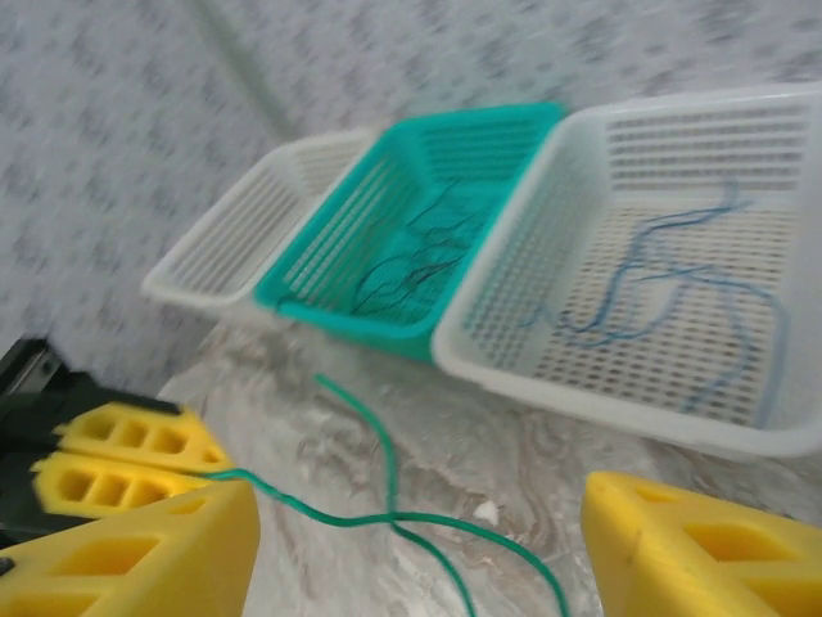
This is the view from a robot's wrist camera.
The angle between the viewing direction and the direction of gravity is 49 degrees.
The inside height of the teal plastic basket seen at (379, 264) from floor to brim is 101 mm.
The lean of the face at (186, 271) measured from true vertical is 10 degrees.
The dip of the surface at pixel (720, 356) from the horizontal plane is 1 degree.
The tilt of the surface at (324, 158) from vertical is 14 degrees.
